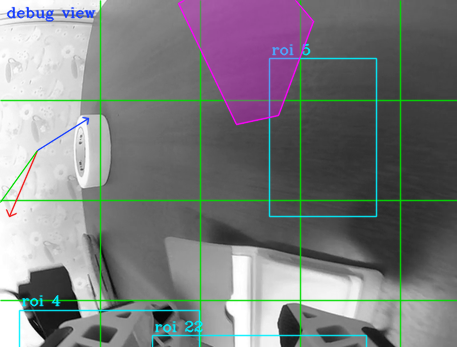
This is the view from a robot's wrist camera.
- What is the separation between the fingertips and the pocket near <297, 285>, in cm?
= 5.6
